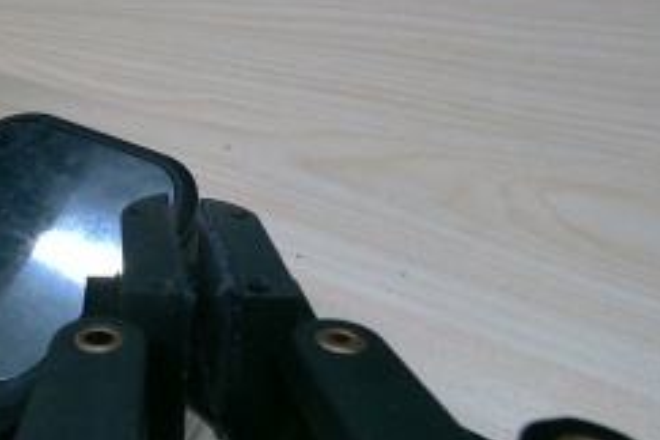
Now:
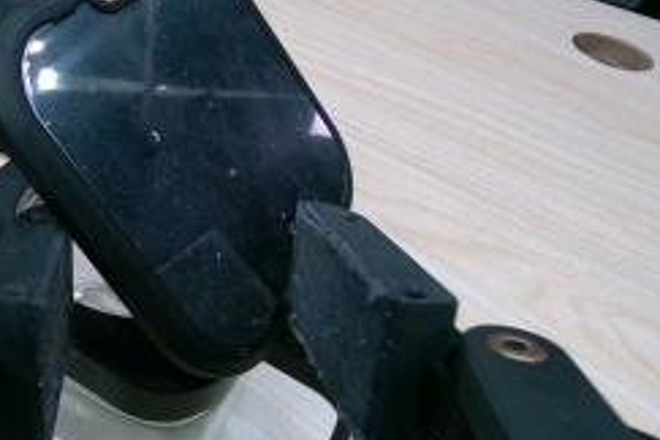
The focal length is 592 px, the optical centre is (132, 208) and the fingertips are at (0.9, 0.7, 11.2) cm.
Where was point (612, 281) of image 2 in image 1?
[547, 154]
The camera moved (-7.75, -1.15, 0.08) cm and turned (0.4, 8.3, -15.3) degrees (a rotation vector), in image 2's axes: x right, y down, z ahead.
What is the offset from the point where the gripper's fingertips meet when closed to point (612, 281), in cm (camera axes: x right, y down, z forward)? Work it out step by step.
Same point in image 1: (547, 154)
Lens distortion: small
With the camera's turn undone = (547, 154) rotated by (-0.4, -8.3, 15.3) degrees = (430, 254)
Disparity in x = 430 - 612 = -182 px
Pixels from centre = 430 - 132 = 298 px
Depth = (focal length * move right - pixels from centre * move ahead) / disparity = (592 * (-7.75) - 298 * 0.08) / (-182) = (-4588 - 23.84) / (-182) = -4611.84 / (-182) = 25.3 cm
Right of the camera ~ 20.8 cm
Down from the camera ~ 3.1 cm
From the fingertips = (right, down, depth) - fingertips = (20.8, 3.1, 25.3) - (0.9, 0.7, 11.2) = (19.9, 2.4, 14.1) cm
If I closed now, would that point be between the fingertips? no
